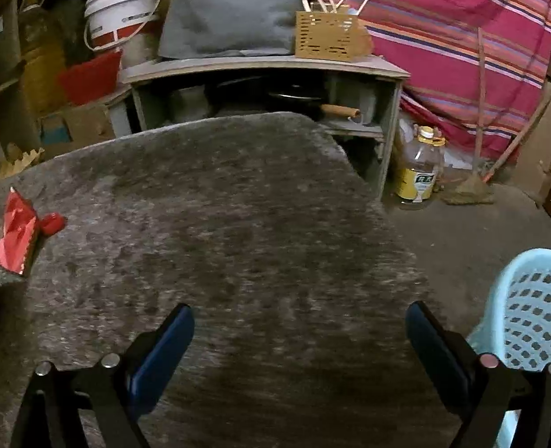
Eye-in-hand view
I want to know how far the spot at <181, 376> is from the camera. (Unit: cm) 13.4
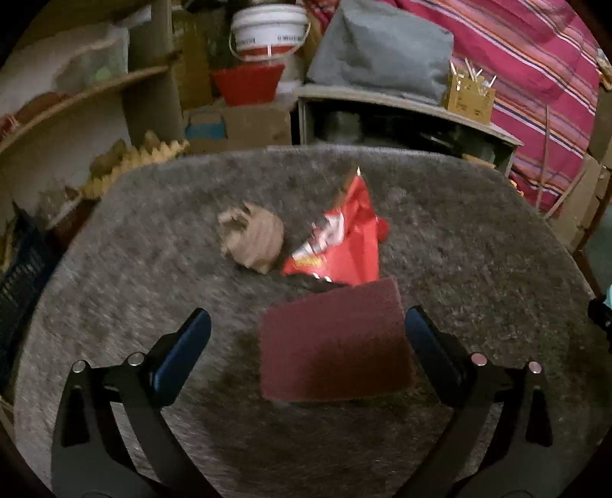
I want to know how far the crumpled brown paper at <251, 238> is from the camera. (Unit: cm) 16.9
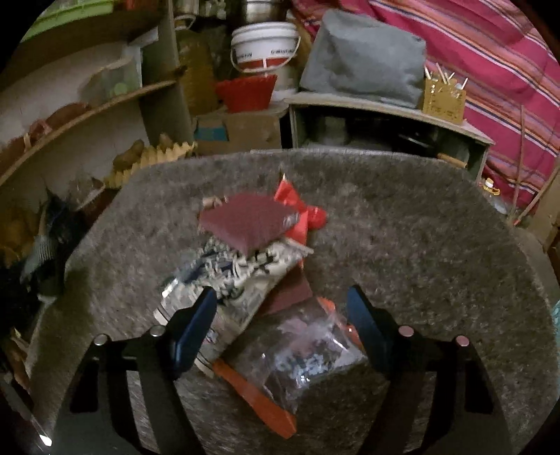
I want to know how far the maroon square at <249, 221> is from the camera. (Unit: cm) 16.0
